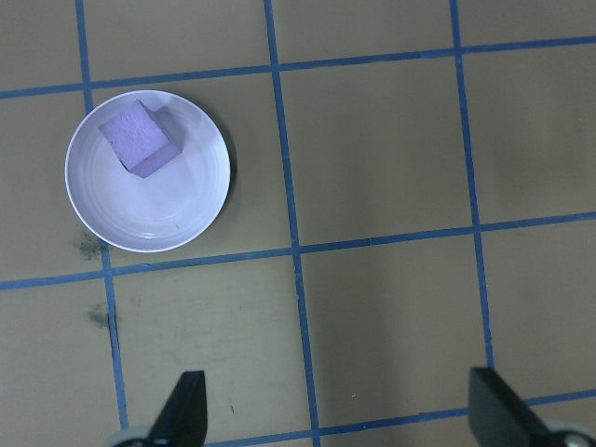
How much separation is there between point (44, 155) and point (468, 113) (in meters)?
0.554

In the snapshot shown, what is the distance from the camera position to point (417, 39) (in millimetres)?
572

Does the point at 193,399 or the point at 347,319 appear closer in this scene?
the point at 193,399

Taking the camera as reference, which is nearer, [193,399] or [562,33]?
[193,399]

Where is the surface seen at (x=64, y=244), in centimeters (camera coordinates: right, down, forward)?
(-30.3, 3.0, 54.6)

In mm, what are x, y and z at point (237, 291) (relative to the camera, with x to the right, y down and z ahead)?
(-84, 92, 556)

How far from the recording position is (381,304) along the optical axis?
564mm

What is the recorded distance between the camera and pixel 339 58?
566 millimetres

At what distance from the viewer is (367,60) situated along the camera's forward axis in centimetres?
56.8

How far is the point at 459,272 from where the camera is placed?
1.867ft

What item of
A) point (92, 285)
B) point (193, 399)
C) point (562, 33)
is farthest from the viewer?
point (562, 33)

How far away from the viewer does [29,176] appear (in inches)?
21.44

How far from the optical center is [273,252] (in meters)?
0.559

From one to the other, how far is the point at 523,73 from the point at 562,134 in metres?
0.098

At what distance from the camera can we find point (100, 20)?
0.551m

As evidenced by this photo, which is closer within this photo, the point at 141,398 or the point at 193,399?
the point at 193,399

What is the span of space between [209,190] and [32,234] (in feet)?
0.756

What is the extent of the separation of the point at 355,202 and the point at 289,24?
0.249 meters

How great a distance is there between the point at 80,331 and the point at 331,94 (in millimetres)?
444

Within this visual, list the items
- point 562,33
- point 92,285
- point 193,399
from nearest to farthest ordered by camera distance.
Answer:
point 193,399 < point 92,285 < point 562,33

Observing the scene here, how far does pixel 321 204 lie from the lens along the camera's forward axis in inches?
22.14

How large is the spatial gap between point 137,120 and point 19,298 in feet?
0.910

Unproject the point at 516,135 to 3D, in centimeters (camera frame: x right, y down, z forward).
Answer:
(28.5, -11.4, 57.6)
